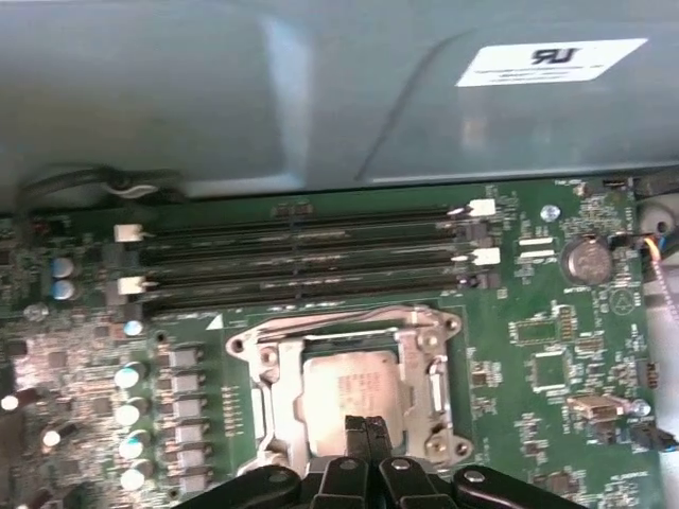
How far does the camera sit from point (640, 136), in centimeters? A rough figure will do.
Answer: 14
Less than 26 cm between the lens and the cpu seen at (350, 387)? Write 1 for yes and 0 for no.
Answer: 1
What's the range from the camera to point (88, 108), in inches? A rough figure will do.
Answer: 4
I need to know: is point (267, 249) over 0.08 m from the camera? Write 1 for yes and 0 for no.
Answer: 1
